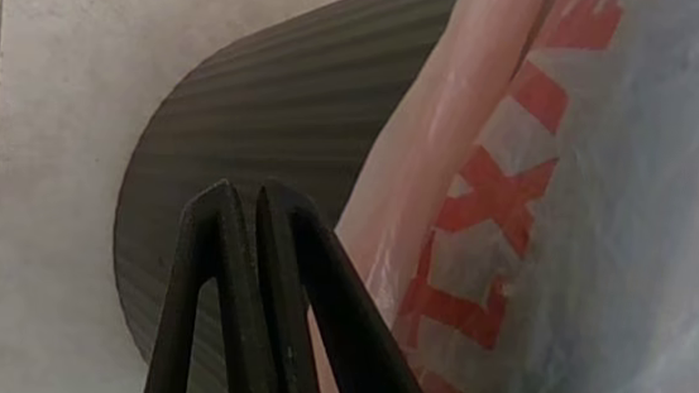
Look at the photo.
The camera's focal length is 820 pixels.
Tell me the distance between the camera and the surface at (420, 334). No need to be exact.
11 cm.
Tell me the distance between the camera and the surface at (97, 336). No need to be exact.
34 cm.
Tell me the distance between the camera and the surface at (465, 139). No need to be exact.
11 cm.
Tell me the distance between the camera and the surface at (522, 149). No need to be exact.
10 cm.
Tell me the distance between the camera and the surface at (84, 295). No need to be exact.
34 cm.
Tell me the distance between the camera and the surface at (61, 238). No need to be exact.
33 cm.
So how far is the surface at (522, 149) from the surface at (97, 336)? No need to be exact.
Best guess: 28 cm.
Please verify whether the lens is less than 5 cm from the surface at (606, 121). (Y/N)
N.
